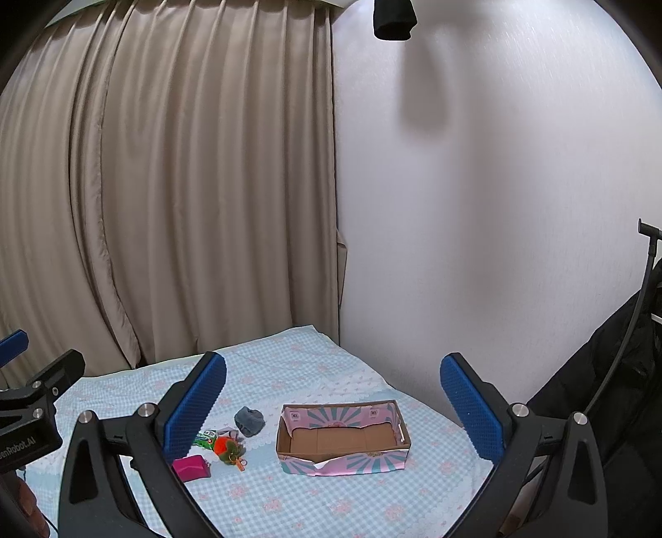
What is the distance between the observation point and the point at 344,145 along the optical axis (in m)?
1.112

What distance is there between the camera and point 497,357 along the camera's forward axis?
64.5cm

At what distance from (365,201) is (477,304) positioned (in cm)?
62.8

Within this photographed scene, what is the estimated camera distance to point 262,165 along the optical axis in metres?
1.017

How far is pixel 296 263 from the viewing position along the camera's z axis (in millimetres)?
1251

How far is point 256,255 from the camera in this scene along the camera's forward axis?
109.8 centimetres

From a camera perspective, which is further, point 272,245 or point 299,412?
point 272,245

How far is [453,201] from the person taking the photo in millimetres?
717

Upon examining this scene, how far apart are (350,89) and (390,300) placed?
3.376 ft

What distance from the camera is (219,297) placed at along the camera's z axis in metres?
1.070

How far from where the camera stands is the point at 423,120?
72.9cm

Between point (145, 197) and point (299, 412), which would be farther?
point (145, 197)

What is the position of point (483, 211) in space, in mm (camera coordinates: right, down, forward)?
(448, -206, 639)

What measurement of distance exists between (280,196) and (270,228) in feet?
0.487

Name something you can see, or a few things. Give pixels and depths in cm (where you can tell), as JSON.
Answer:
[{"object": "white wall", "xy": [497, 207], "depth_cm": 59.6}, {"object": "dark garment", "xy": [612, 373]}]

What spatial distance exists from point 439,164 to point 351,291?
713 mm

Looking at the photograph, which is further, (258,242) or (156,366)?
(258,242)

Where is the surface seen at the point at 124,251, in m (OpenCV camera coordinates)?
(-0.880, -0.130, 0.825)
